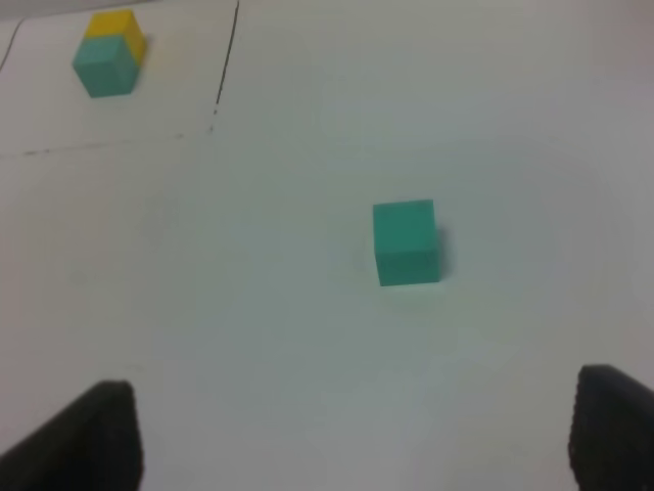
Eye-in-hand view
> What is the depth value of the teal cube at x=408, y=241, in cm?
The teal cube at x=408, y=241 appears at a camera distance of 39.1 centimetres.
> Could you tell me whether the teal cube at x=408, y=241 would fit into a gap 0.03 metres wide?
No.
